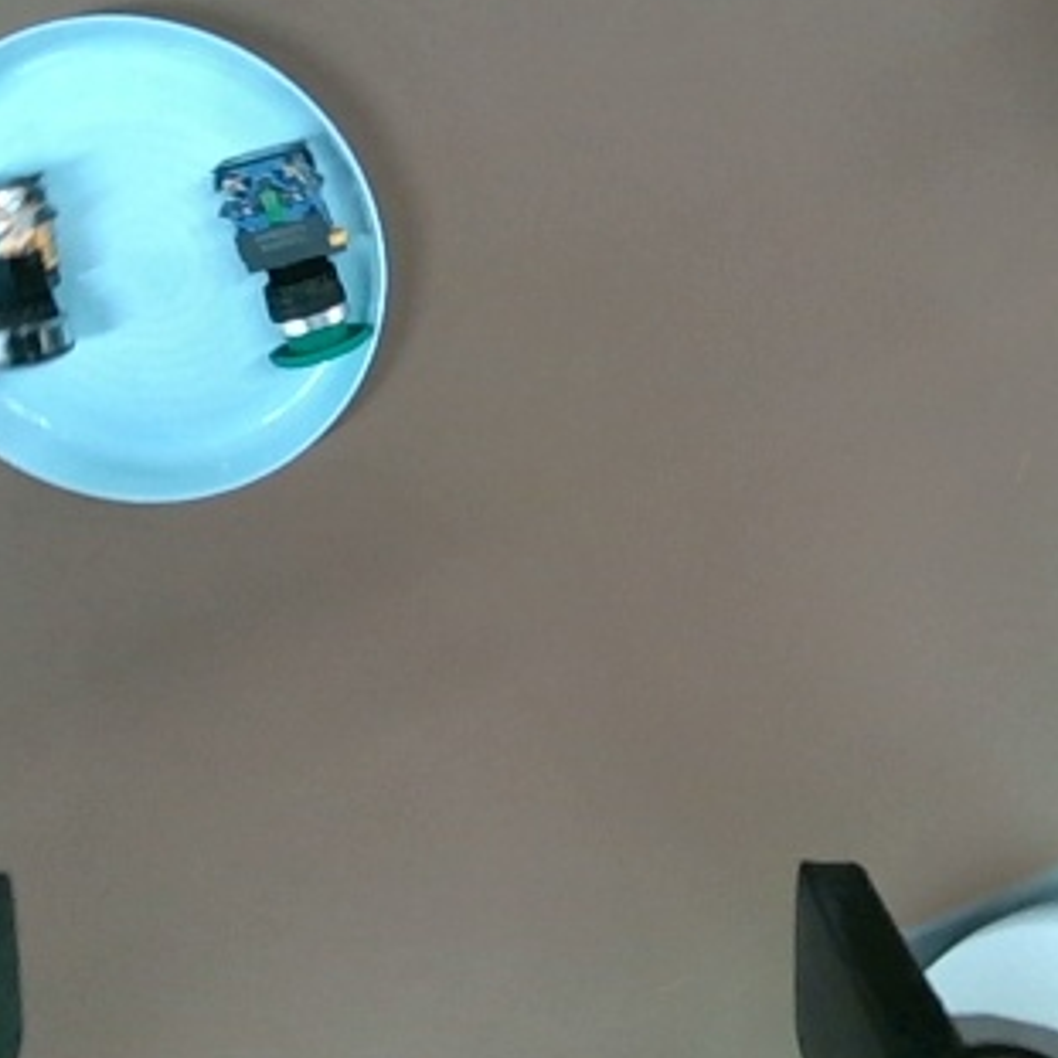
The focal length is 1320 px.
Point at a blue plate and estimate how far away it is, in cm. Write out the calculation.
Location: (164, 406)
Edge pixels: (130, 18), (130, 498)
Apparent span = 498 - 18 = 480 px
Real span ≈ 18.3 cm
Distance from the camera = focal length · real span / apparent span = 1320 · 18.3 / 480 = 50.3 cm
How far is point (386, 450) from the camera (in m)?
0.535
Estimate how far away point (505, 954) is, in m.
0.631
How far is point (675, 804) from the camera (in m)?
0.604
